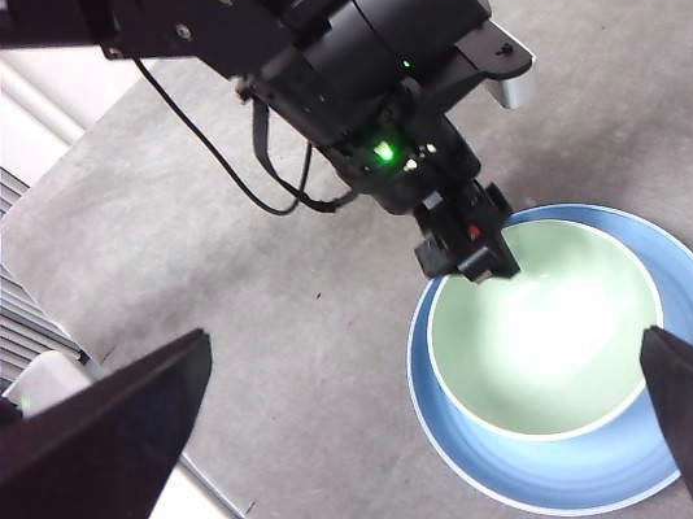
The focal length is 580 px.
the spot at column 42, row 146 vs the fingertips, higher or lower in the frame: higher
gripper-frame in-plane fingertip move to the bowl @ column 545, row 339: 7.9 centimeters right / 15.1 centimeters down
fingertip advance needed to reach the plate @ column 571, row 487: 14.6 centimeters
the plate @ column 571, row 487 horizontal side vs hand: right
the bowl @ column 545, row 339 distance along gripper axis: 22.6 centimeters
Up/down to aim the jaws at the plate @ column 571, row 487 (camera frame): down
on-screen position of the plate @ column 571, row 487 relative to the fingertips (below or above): below
